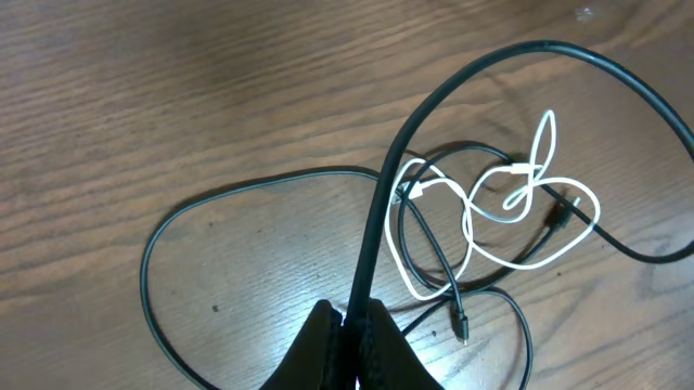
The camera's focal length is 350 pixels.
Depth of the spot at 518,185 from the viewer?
Its depth is about 30.0 centimeters.
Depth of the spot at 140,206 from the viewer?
Its depth is about 25.0 centimeters.
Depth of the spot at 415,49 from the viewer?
Its depth is about 28.3 centimeters.
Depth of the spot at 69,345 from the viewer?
Its depth is about 24.3 centimeters.
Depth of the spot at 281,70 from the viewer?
Its depth is about 26.5 centimeters.
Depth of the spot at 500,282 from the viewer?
Its depth is about 29.9 centimeters.
